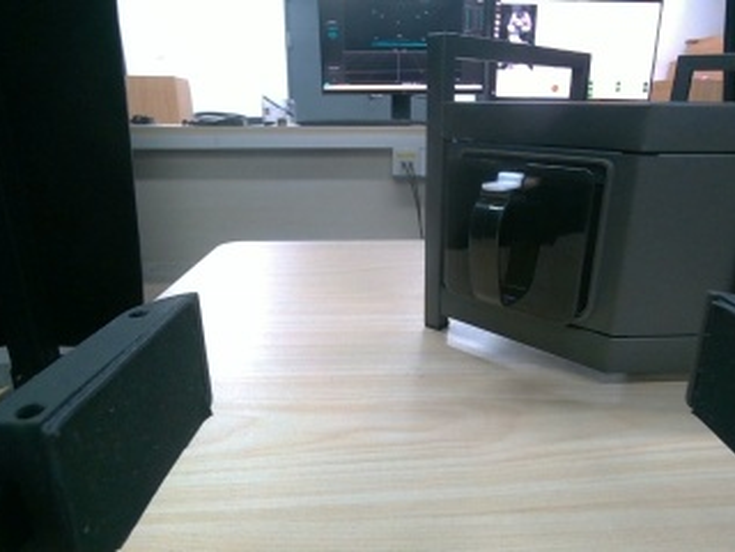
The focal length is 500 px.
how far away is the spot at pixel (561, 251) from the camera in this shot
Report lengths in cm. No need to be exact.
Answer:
20 cm
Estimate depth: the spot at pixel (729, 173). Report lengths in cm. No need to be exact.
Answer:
18 cm
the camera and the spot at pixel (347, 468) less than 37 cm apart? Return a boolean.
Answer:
True
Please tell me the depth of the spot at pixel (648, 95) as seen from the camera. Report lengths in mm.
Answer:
1779 mm
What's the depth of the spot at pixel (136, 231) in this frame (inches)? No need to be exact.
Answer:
49 in
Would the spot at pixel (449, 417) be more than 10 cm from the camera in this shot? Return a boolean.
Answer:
True
